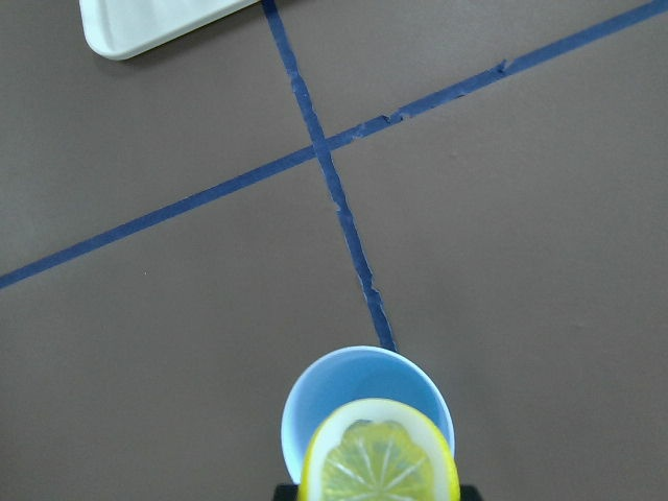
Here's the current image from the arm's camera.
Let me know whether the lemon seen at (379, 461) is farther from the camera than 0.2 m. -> no
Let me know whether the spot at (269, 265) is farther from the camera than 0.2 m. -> yes
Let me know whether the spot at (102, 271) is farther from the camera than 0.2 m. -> yes
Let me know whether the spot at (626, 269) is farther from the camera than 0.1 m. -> yes
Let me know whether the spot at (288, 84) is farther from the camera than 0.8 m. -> no
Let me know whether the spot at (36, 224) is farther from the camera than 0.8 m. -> no
